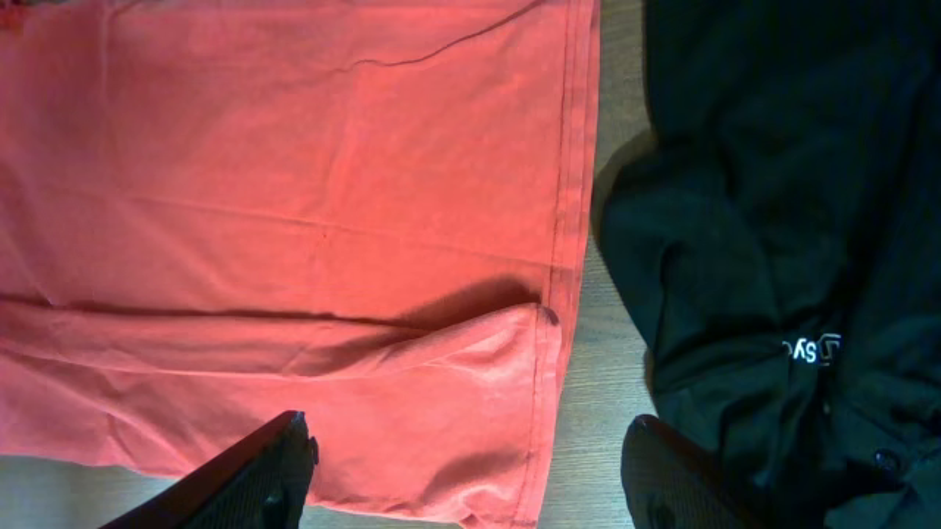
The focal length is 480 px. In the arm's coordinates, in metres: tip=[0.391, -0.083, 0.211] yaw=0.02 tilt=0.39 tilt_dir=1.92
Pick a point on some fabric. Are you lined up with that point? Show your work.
Fabric: at (296, 168)
Where the gripper would land: (512, 296)
Gap right in the image ≈ -0.147 m
Gap up in the image ≈ 0.084 m
Image right, in the arm's axes = (cos(yaw), sin(yaw)) = (cos(0.02), sin(0.02)) = (1.000, 0.020)
Image up, in the arm's axes = (-sin(yaw), cos(yaw)) = (-0.020, 1.000)
Move = gap right × image right + gap up × image up = -0.147 × (1.000, 0.020) + 0.084 × (-0.020, 1.000) = (-0.149, 0.081) m
New position = tip + move = (0.391, -0.083) + (-0.149, 0.081) = (0.242, -0.002) m
Distance to move = √((-0.149)² + 0.081²) = 0.170 m
Lined up (within 0.02 m)? 0.170 ≥ 0.02, so no
